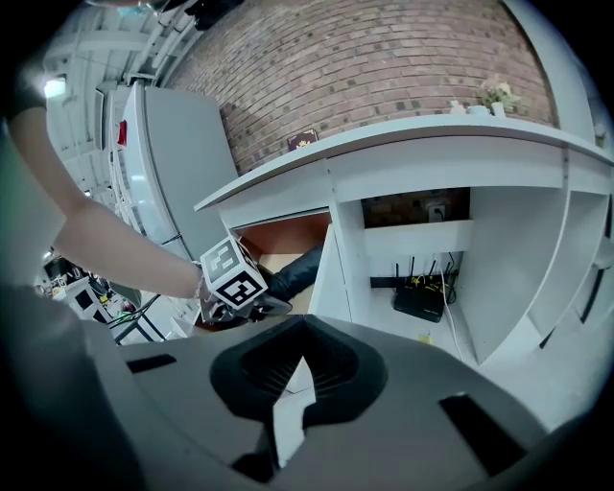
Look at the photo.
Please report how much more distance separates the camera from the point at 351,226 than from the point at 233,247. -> Approx. 16.2 cm.
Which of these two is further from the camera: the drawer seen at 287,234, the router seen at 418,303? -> The router.
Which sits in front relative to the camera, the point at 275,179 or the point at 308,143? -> The point at 275,179.
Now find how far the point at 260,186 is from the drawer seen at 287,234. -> Approx. 12.7 cm.
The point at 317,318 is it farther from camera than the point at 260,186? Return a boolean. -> False
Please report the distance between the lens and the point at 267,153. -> Approx. 78.8 cm.
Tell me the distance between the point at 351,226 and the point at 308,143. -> Approx. 54.7 cm.
